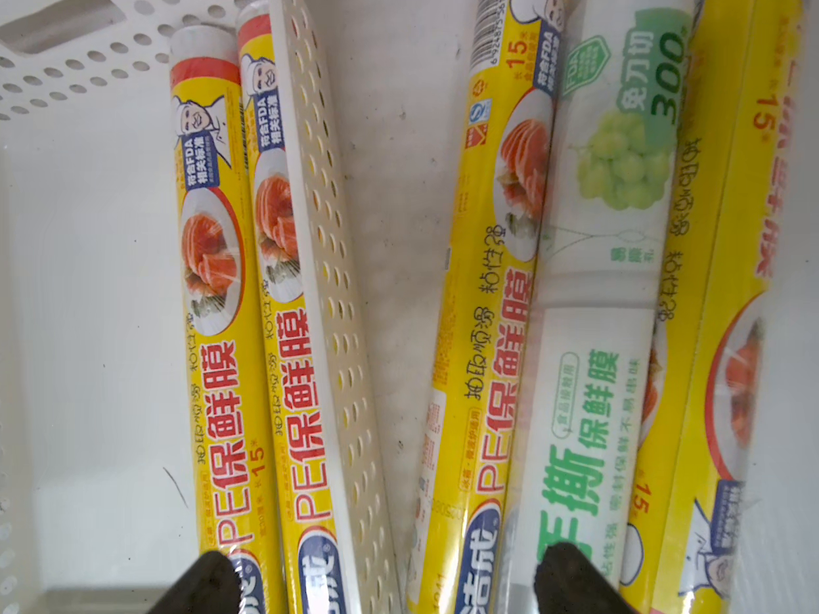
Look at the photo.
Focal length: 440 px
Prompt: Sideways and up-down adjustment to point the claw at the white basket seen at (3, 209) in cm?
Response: left: 24.5, then up: 2.4

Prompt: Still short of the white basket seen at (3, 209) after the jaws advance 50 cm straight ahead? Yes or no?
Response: no

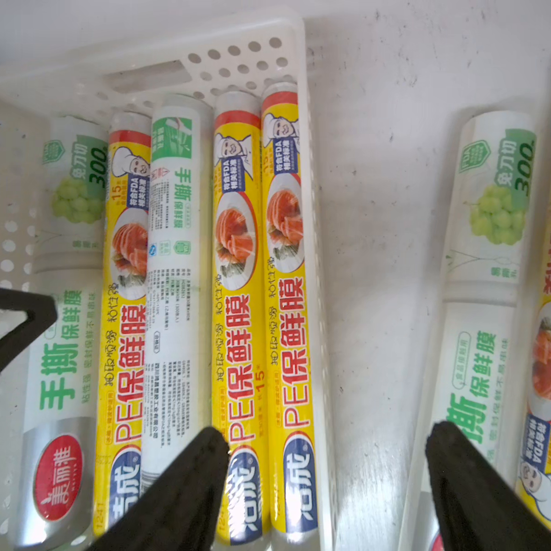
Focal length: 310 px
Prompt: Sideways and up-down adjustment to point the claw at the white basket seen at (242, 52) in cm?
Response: left: 5.4, then up: 11.9

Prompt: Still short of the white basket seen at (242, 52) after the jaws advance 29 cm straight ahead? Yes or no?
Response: no

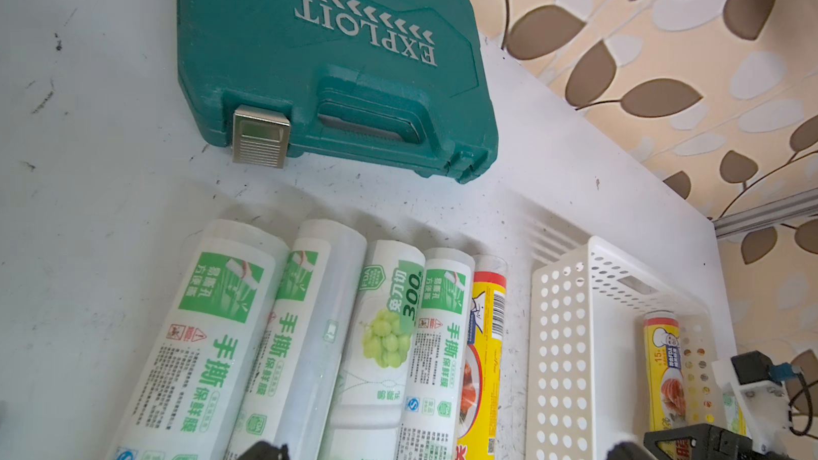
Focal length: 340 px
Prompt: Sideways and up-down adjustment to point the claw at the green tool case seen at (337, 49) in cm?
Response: left: 7.9, then up: 10.9

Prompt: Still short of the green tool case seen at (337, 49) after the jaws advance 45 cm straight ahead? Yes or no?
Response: no

